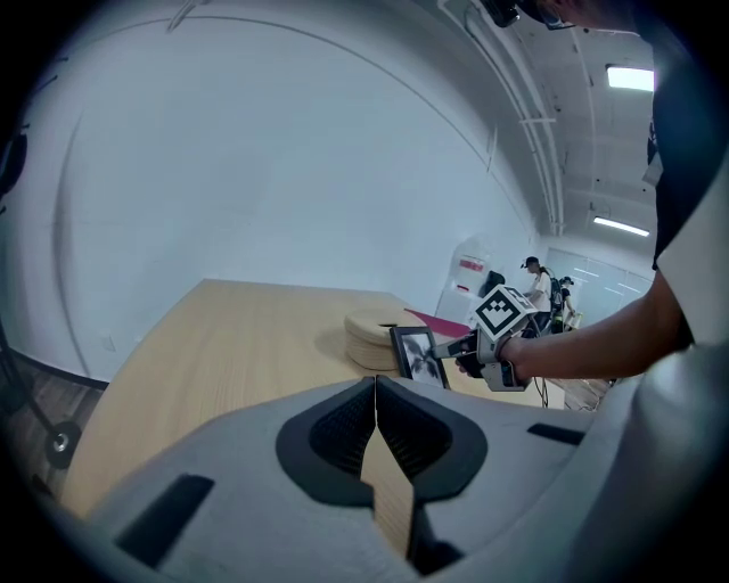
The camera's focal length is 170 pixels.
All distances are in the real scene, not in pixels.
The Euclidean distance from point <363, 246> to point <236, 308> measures 28 inches.
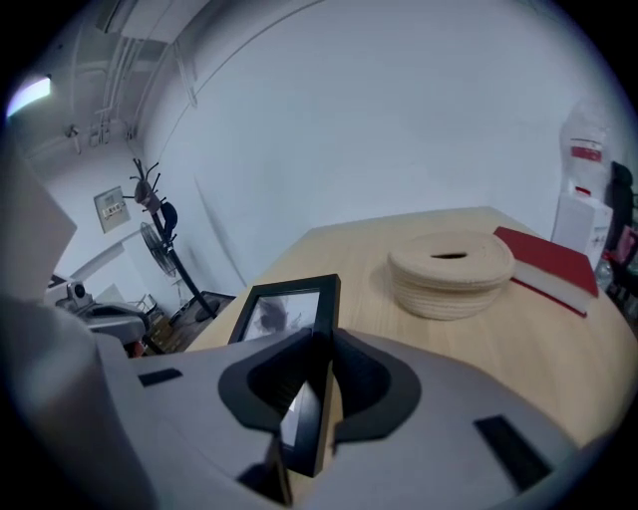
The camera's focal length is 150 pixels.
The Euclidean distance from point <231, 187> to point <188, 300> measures 94 inches.
